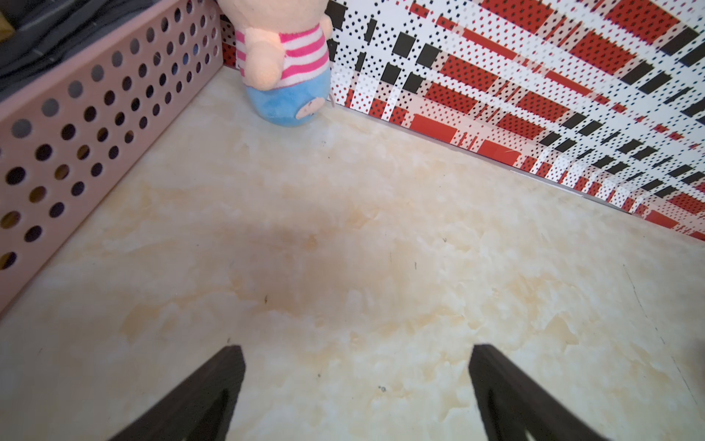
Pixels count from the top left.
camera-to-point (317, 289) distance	0.188 m
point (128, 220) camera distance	0.167 m
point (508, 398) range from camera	0.073 m
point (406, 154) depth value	0.298 m
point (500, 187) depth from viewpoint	0.330 m
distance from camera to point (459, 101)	0.336 m
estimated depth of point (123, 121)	0.162 m
